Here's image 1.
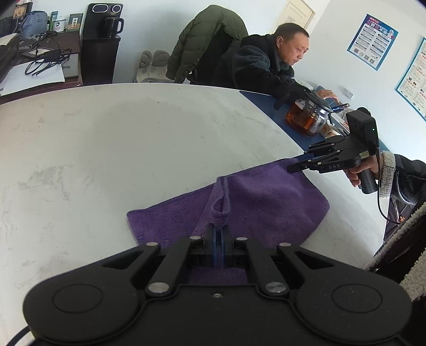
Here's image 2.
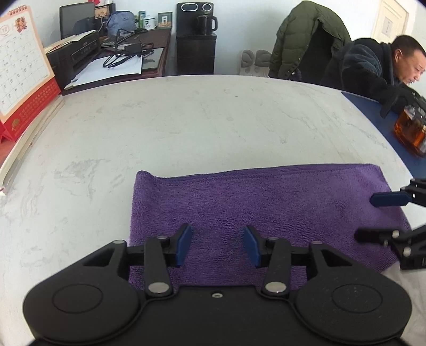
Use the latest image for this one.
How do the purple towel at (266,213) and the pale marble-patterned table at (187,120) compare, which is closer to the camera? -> the purple towel
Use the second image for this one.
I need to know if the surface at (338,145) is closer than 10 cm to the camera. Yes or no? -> no
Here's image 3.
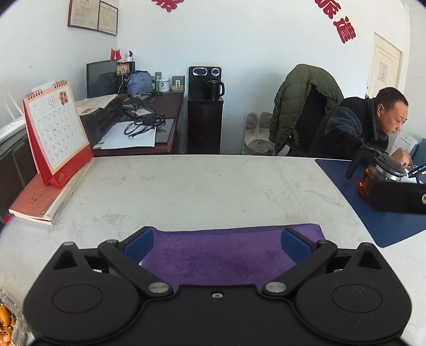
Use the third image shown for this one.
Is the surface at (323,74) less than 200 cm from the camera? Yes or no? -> yes
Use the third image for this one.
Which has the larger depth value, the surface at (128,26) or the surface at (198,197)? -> the surface at (128,26)
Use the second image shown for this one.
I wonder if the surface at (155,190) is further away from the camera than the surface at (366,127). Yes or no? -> no
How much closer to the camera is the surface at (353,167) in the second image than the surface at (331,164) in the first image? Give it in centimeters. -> 4.4 cm
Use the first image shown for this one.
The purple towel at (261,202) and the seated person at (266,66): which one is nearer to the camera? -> the purple towel
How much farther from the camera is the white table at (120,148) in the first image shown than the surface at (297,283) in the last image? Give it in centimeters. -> 20.3 cm
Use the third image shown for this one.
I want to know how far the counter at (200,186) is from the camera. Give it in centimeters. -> ~46.3 cm
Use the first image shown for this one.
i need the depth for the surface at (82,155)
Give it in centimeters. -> ~23.0 cm
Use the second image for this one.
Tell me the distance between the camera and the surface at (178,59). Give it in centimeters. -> ~124.3 cm
